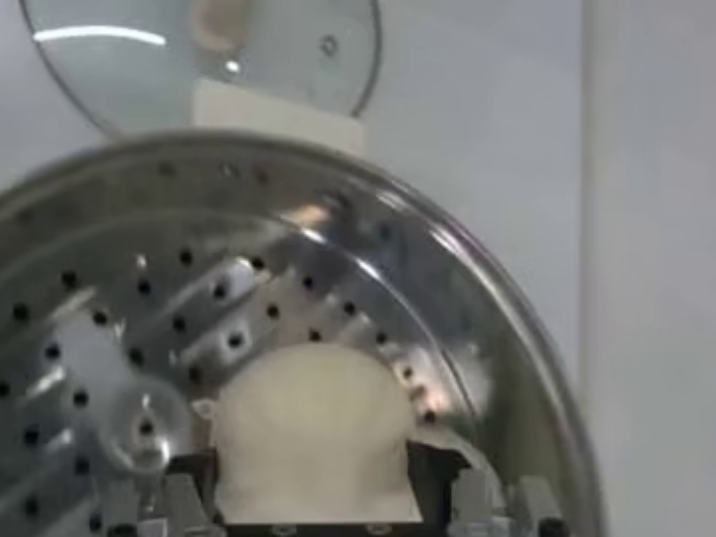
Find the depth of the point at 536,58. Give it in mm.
Somewhere near 632 mm.
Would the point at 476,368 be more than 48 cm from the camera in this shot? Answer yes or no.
no
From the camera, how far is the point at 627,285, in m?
Maybe 0.570 m.
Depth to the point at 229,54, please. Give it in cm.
I'd estimate 50.6 cm.
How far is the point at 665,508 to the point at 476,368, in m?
Approximately 0.270 m.
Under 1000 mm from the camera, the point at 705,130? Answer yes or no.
yes
